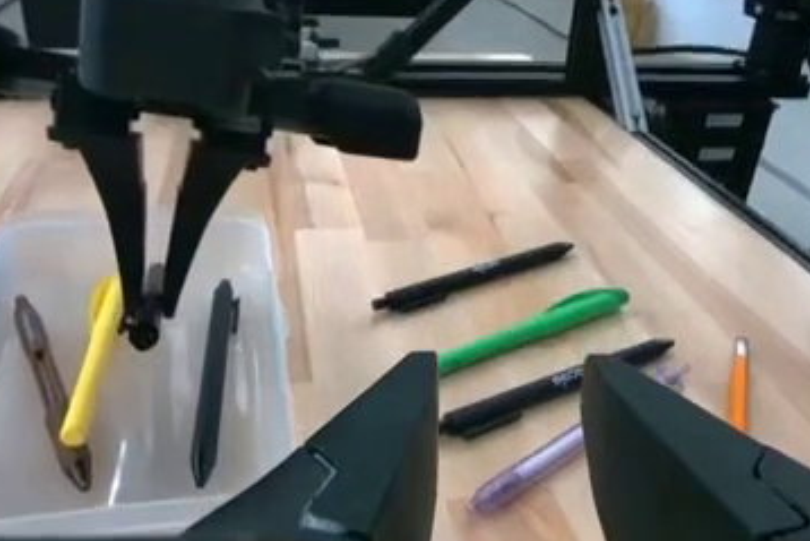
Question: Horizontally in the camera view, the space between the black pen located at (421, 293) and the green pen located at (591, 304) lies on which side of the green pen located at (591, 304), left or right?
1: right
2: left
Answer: 2

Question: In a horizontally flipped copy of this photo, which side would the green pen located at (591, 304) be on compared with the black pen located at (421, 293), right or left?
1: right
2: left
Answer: 2

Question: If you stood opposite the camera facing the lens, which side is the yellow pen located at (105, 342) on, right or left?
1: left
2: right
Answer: 2

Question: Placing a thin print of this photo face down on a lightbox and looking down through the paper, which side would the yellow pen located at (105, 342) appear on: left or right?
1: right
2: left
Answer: 1

